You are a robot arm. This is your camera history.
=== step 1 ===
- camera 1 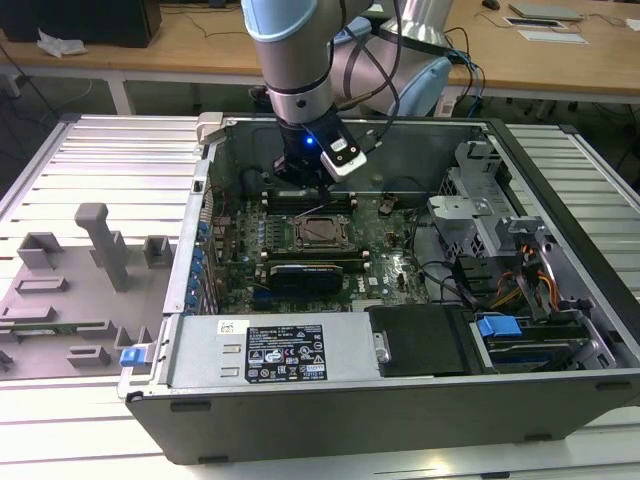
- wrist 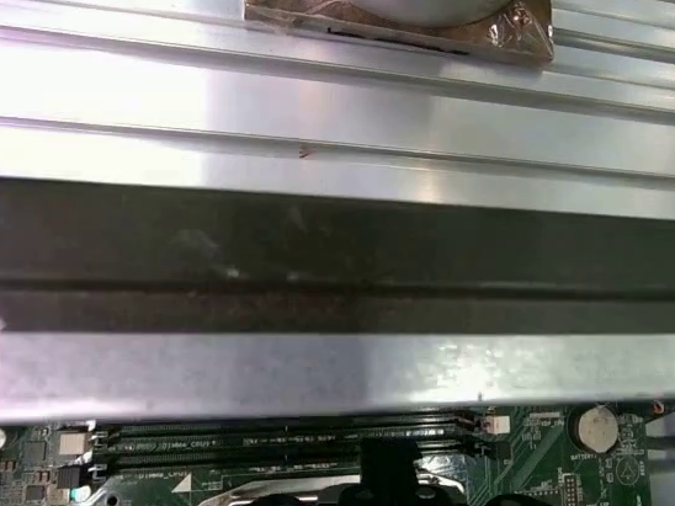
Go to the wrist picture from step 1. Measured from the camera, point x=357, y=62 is 243 mm away.
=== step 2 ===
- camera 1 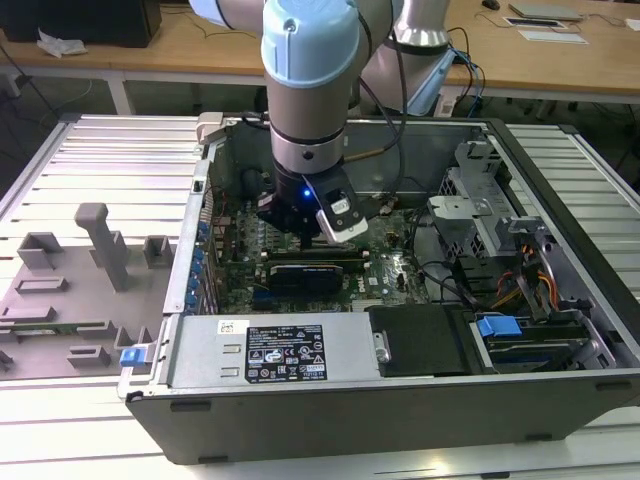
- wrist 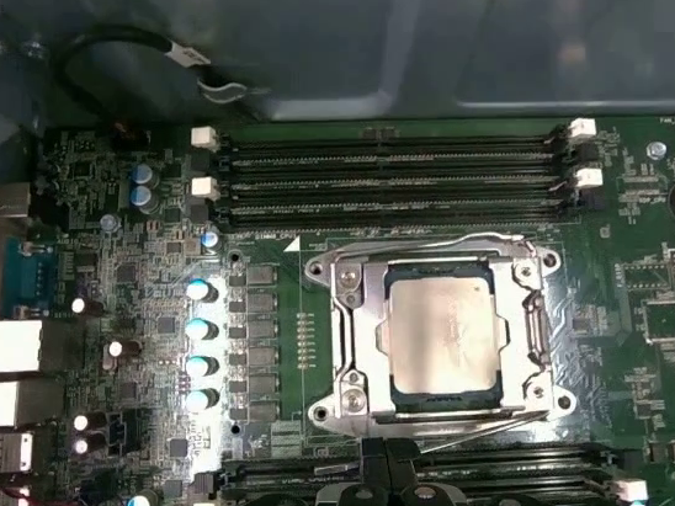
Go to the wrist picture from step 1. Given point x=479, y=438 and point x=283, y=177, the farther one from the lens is point x=283, y=177.
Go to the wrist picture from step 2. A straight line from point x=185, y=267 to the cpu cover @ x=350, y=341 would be 71 mm long.
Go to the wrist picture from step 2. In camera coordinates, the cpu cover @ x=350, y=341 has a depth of 184 mm.
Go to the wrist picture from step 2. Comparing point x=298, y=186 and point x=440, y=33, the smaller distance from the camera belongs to point x=440, y=33.
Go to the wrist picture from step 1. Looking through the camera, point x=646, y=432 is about 211 mm away.
